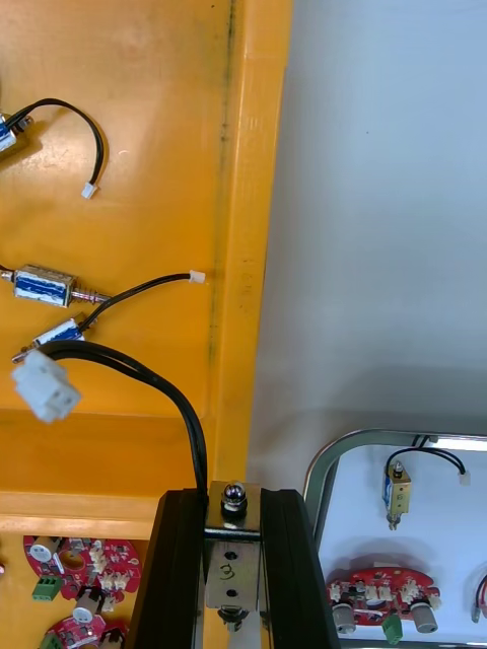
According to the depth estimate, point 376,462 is 28.0cm from the camera.
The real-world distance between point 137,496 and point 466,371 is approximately 21.7cm.
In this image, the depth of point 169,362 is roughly 25.1cm.
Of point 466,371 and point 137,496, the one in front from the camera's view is point 137,496.
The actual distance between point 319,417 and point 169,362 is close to 10.7cm.
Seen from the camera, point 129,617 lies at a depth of 32.3cm.
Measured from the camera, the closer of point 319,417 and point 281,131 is point 281,131.
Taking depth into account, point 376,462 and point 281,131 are 22.7cm apart.
